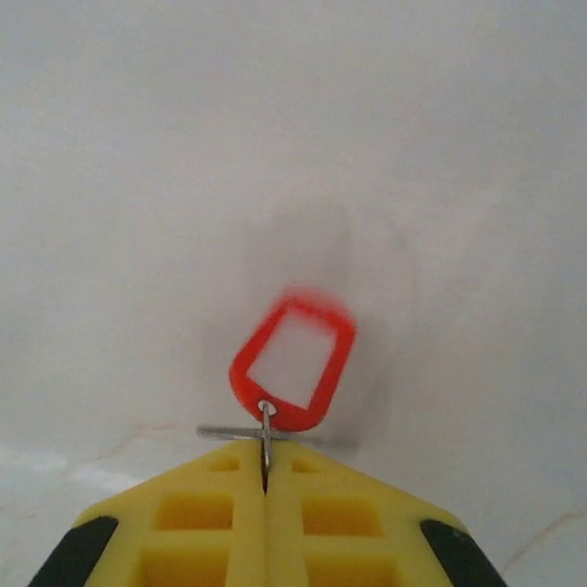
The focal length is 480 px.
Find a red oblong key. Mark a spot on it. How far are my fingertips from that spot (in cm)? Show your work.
Where the fingertips would meet: pixel (267, 465), depth ~ 9.4 cm
Red oblong key: pixel (335, 365), depth ~ 13.3 cm
Forward = object depth - fingertip depth = 13.3 - 9.4 = 3.9 cm
Right of the fingertips ~ 1.9 cm
Down from the fingertips ~ -1.4 cm
Total distance = sqrt(forward**2 + right**2 + down**2) = sqrt(3.9**2 + 1.9**2 + (-1.4)**2) = 4.6 cm
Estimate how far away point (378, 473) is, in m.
0.14
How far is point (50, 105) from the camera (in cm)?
13.3
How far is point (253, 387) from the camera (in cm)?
13.4
